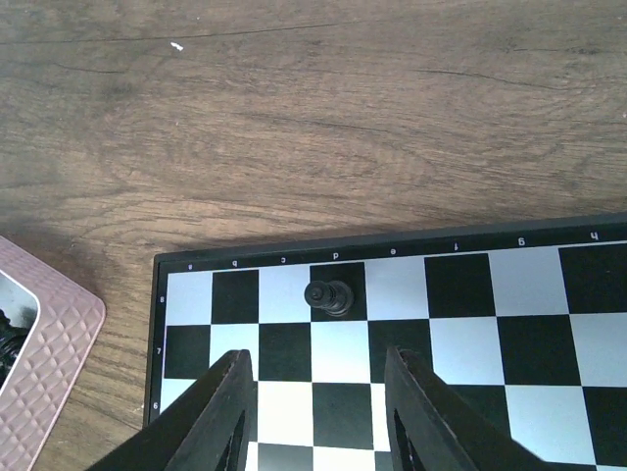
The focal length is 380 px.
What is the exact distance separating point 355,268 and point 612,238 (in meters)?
0.123

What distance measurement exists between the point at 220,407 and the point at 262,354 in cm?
15.1

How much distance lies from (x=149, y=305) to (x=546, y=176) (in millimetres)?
261

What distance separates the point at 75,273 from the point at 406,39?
293 millimetres

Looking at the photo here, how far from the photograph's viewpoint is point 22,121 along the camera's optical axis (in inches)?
13.76

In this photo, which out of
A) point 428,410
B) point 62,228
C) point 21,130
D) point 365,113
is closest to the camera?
point 428,410

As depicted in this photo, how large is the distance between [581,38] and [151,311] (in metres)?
0.307

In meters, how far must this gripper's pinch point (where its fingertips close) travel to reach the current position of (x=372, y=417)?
0.116

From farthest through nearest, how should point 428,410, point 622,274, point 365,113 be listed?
point 365,113 > point 622,274 > point 428,410

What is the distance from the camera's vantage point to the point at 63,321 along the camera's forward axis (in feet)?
0.794

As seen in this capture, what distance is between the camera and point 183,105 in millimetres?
296

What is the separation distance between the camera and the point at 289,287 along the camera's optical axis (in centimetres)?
22.0

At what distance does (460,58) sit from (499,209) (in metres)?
0.101

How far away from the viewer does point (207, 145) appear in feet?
0.921

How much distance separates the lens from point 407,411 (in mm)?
77

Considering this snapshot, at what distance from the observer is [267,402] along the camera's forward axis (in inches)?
8.22

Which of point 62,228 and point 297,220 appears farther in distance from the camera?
point 62,228

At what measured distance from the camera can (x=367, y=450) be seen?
7.43 inches

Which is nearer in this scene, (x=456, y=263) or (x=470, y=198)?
(x=456, y=263)

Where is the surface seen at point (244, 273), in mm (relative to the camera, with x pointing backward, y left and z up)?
(-230, 40, -23)

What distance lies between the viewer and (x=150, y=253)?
0.274m

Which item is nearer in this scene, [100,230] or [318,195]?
[318,195]

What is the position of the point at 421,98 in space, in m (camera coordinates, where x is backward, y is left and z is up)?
(-0.240, -0.069, 0.086)

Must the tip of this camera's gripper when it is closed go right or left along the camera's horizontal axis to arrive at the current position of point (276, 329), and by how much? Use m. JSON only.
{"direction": "left", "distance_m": 0.021}

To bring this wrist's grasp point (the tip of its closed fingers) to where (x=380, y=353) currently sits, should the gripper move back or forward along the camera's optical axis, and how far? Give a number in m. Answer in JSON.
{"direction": "forward", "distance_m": 0.102}

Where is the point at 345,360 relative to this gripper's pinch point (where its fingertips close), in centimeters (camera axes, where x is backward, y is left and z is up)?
(-10.6, -1.6, -3.2)

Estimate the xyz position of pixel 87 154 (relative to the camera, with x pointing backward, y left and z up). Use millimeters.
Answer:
(-315, 186, 67)
